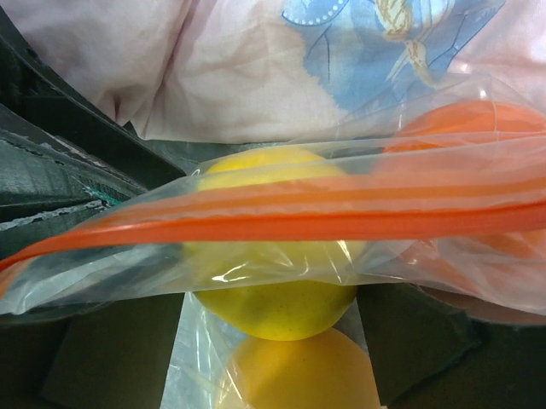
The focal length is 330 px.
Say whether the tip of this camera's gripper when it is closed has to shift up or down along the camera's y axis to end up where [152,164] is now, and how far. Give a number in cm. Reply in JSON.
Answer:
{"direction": "up", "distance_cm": 3.5}

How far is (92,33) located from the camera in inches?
5.27

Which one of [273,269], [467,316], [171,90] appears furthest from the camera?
[171,90]

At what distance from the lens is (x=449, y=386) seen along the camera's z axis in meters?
0.07

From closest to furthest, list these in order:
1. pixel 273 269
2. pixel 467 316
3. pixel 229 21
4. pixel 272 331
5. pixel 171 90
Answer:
pixel 467 316, pixel 273 269, pixel 272 331, pixel 229 21, pixel 171 90

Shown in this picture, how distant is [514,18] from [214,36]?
11.9 centimetres

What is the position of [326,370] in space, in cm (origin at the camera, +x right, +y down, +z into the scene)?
(2.1, 6.5, 13.0)

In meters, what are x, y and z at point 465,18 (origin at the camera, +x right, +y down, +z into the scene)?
(0.071, -0.069, 0.122)

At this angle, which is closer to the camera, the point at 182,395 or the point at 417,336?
the point at 417,336

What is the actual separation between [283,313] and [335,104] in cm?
10.4

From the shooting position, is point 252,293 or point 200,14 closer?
point 252,293

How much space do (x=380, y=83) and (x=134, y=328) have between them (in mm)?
142

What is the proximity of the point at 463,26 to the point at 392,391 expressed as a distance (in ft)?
0.43

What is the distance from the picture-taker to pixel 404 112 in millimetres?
155

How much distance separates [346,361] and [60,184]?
0.416ft

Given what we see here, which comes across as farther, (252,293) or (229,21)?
(229,21)

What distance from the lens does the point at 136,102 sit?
17.2 centimetres

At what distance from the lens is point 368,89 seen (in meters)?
0.16

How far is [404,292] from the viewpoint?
0.295 ft

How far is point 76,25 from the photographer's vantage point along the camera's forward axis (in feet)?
0.43

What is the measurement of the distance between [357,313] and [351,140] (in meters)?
0.09

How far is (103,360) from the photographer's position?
0.07 m

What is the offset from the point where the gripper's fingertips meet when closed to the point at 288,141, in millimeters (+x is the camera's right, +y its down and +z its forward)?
(10, -51, 29)

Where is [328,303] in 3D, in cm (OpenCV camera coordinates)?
(1.9, 3.3, 11.0)

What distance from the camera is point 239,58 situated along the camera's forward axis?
15.8 centimetres

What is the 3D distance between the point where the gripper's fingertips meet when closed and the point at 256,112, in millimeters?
70

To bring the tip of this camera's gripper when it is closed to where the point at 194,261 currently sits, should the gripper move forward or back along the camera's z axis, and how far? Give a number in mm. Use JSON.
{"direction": "back", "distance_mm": 56}
